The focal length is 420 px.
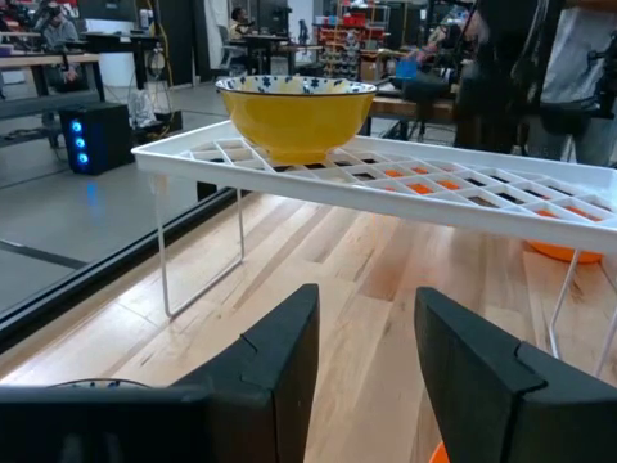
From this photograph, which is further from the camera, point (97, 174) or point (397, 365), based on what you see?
point (97, 174)

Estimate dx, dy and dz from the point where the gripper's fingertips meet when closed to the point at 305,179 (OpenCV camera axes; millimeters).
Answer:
(-20, -53, 160)

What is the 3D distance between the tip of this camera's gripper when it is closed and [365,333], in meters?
0.271

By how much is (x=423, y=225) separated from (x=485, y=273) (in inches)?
5.19

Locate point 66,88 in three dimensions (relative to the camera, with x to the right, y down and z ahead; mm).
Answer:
(-1908, -1131, 3412)

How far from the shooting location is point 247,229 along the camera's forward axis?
1.829 feet

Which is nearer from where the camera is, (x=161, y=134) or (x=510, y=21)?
(x=510, y=21)

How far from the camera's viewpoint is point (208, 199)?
0.611 m

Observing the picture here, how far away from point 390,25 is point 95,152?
2.477 m

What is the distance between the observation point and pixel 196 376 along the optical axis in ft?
0.201

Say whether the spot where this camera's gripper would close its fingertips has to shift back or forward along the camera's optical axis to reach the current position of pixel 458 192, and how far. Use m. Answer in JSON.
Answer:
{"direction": "forward", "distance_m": 0.154}

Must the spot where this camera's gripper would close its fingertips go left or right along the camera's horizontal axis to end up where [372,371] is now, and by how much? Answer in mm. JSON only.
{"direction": "right", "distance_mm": 33}

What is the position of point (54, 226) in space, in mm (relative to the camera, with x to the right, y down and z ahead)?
(-1463, -25, 2497)

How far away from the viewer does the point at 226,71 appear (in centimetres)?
414.8

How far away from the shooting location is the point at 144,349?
0.349 meters

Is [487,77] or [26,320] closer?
[26,320]

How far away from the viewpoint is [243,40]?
12.399 ft

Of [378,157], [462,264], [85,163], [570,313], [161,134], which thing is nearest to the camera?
[378,157]

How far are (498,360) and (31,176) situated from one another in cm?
385.9

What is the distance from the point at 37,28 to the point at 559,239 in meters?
3.486

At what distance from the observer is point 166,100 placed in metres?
3.837

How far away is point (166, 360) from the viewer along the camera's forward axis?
13.26 inches

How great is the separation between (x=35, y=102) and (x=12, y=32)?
635mm

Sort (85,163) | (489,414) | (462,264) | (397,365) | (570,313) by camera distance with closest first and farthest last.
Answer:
1. (489,414)
2. (397,365)
3. (570,313)
4. (462,264)
5. (85,163)

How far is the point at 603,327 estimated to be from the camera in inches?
14.76

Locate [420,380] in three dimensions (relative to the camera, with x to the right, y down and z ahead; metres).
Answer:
(0.088, 0.116, 0.318)

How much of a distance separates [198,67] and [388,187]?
432.2 centimetres
